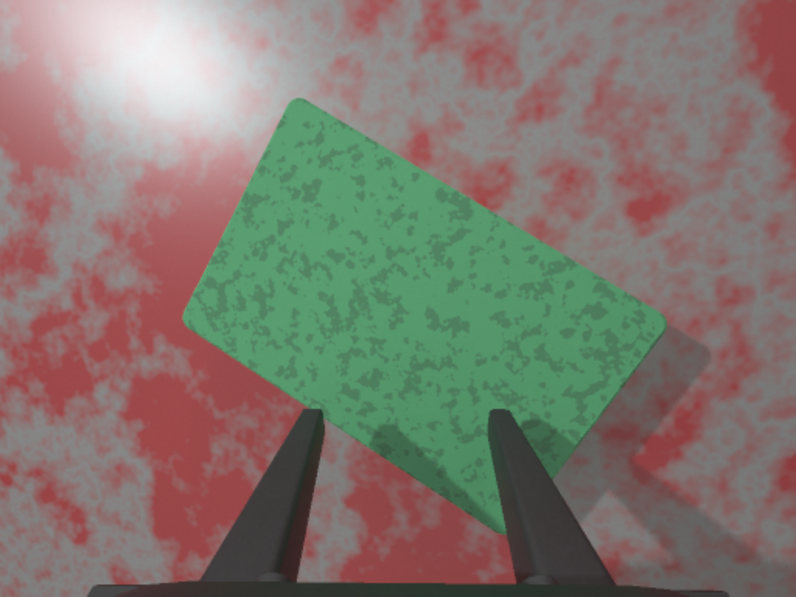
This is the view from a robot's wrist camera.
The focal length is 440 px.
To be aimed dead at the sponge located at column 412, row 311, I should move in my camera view up.
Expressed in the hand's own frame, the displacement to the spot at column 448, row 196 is 11 millimeters to the right, 48 millimeters up and 31 millimeters forward.
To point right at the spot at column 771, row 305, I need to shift 106 millimeters to the right and 17 millimeters up.
